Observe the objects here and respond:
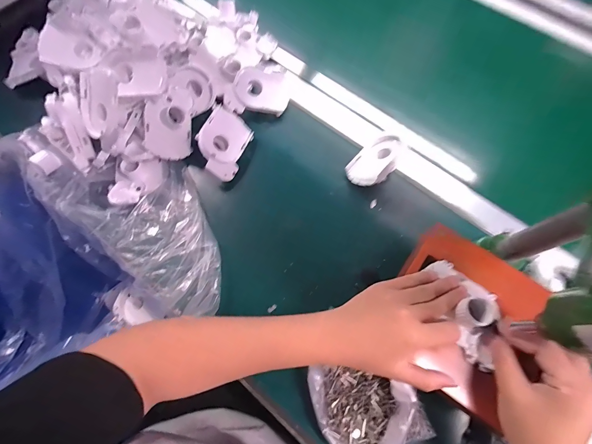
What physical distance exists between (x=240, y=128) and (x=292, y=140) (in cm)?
8.1

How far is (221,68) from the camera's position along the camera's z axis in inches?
17.85

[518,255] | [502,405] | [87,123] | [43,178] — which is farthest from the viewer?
[43,178]

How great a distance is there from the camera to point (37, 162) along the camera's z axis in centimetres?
37.7

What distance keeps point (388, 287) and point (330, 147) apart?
246mm

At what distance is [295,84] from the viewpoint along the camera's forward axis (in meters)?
0.471

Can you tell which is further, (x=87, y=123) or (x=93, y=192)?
(x=93, y=192)

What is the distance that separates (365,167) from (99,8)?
1.759 feet

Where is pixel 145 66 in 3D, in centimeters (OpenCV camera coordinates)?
(-19.2, -19.9, 38.0)

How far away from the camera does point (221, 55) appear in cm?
46.4

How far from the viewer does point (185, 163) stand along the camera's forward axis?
1.443 ft

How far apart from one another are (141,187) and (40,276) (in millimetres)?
418

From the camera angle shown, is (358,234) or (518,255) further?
(358,234)

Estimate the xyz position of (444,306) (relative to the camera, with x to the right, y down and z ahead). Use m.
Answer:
(0.146, 0.083, 0.292)

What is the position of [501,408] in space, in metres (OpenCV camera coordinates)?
(0.174, 0.158, 0.252)

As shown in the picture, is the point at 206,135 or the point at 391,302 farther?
the point at 206,135

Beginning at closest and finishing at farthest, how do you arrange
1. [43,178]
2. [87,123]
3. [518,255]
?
1. [518,255]
2. [87,123]
3. [43,178]

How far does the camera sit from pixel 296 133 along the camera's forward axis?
46.9cm

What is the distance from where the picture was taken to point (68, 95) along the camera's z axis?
0.379 m

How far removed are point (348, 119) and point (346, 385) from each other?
1.213 feet

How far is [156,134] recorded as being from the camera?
40.7cm

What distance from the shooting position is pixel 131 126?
401 millimetres

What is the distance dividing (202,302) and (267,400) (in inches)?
5.22
